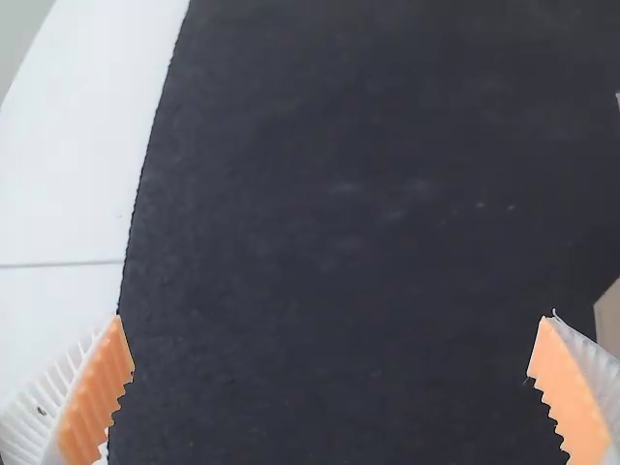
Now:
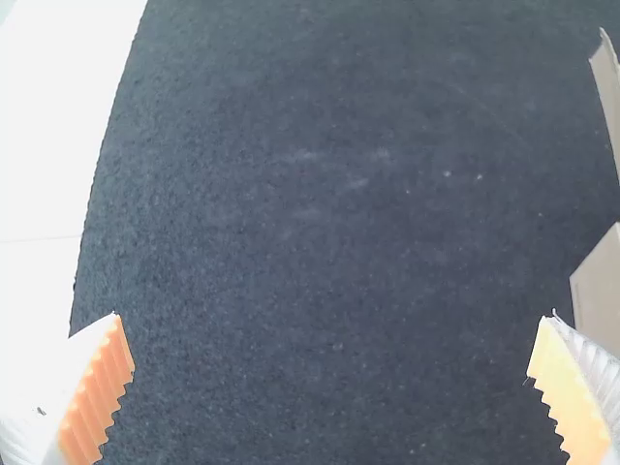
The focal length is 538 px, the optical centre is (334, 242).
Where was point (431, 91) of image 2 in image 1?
[465, 121]
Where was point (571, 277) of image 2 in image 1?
[595, 304]
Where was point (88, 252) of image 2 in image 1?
[131, 279]
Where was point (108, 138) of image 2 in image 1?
[148, 166]
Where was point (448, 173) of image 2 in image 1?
[481, 204]
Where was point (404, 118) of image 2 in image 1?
[439, 149]
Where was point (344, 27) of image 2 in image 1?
[380, 54]
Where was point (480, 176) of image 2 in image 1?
[511, 207]
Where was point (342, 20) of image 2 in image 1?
[378, 47]
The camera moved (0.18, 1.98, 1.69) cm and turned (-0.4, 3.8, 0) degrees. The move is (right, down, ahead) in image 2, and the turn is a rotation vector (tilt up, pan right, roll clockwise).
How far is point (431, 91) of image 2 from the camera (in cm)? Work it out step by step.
In image 1: (465, 121)
Lens distortion: too large to triangulate
Depth ≈ 43.8 cm
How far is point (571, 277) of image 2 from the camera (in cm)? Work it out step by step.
In image 1: (595, 304)
Lens distortion: too large to triangulate
Depth ≈ 35.9 cm
